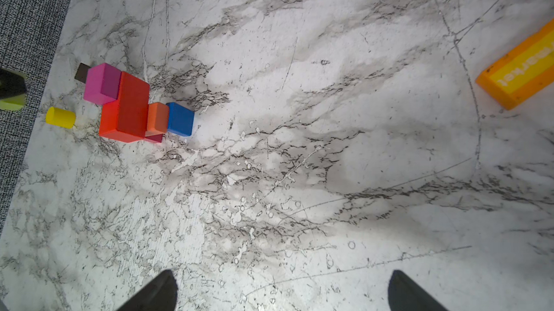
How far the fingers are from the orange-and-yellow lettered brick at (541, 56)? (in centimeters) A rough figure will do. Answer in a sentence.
It's 19 centimeters.
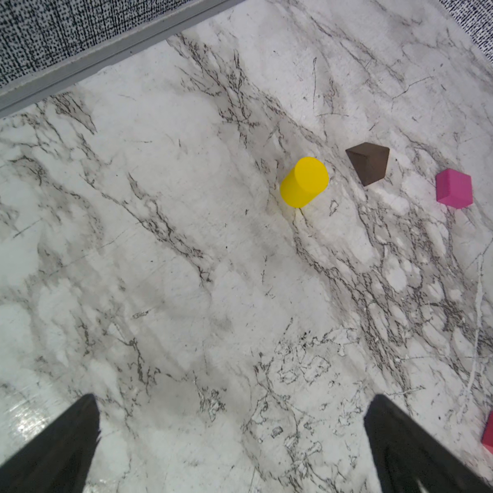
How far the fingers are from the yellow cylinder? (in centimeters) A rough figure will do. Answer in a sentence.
It's 17 centimeters.
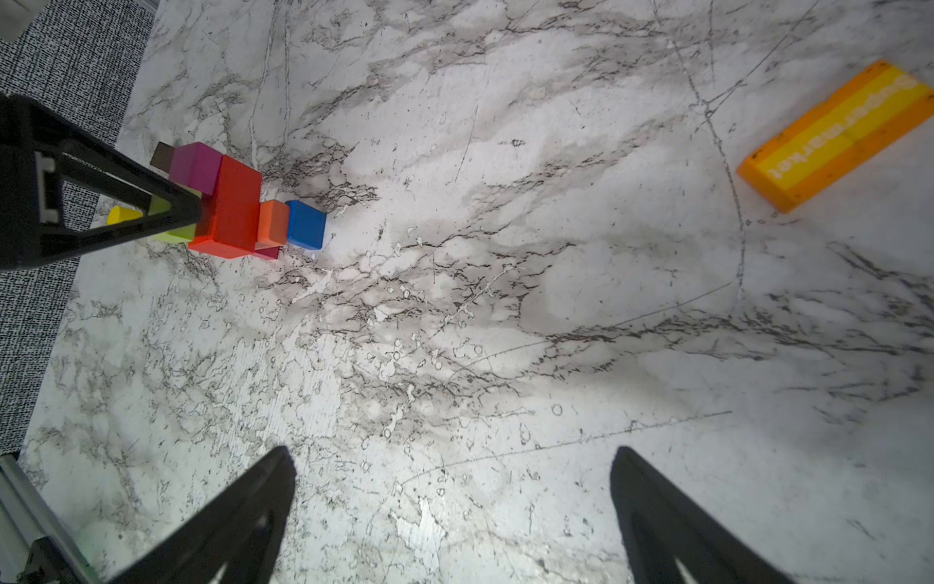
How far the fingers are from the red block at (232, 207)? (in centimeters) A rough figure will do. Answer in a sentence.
It's 22 centimeters.
